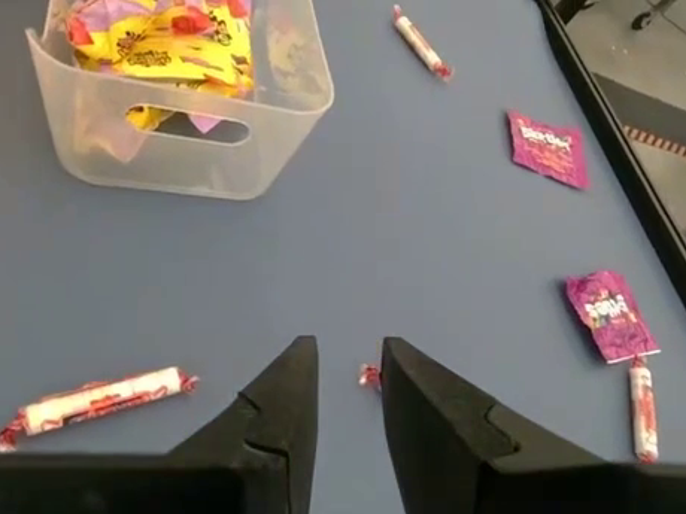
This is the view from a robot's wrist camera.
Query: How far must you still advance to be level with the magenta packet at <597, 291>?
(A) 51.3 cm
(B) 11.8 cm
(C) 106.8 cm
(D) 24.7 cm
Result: (D)
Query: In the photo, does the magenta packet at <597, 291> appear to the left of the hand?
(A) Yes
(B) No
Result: (B)
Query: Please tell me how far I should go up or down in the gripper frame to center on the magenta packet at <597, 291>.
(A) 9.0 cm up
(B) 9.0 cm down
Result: (B)
